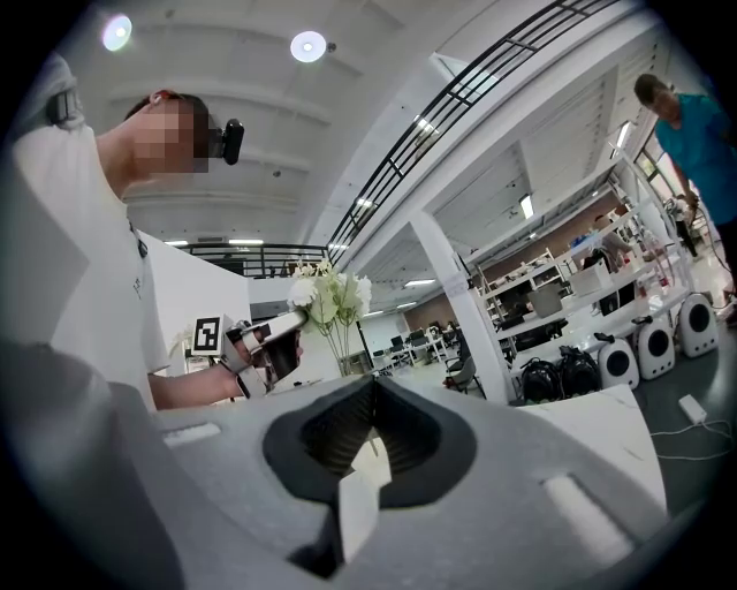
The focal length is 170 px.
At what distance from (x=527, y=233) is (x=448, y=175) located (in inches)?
43.21

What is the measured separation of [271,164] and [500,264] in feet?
25.531

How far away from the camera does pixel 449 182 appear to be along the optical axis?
161.3cm

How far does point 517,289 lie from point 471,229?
3147mm

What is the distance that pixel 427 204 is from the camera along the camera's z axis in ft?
6.148

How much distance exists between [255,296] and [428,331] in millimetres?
5065

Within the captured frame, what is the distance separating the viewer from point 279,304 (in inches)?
129.67

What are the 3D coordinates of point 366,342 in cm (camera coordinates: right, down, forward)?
(-11.7, 158.5, 521.3)

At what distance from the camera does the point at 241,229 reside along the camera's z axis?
517.3 centimetres

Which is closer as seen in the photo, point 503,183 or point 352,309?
point 352,309

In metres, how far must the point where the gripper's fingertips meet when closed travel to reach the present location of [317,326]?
0.195

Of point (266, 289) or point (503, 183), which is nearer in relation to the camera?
point (503, 183)

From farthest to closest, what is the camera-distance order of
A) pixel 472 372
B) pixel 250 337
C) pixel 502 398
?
pixel 472 372, pixel 502 398, pixel 250 337

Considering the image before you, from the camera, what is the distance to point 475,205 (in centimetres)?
252.9

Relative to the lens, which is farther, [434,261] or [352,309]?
[434,261]

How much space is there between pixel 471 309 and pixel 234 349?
1851mm

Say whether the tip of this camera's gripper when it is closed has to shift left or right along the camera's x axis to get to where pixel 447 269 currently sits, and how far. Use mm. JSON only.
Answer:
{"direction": "right", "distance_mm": 830}

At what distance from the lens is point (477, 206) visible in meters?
2.576

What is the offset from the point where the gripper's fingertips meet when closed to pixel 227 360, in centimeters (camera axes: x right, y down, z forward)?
(-20.4, 4.8, 9.7)

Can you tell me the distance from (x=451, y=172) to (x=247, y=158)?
483.1 cm

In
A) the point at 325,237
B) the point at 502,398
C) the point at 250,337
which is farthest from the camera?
the point at 325,237

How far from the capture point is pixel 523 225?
126.4 centimetres

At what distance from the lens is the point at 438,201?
6.093 feet

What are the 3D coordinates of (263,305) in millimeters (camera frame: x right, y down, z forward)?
(-2105, 288, 3088)

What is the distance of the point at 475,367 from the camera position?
6.717 ft

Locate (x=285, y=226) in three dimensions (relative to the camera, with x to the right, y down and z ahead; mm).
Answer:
(-3184, -2416, 5880)

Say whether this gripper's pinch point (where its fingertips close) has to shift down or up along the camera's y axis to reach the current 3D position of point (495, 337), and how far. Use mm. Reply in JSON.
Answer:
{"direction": "down", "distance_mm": 403}
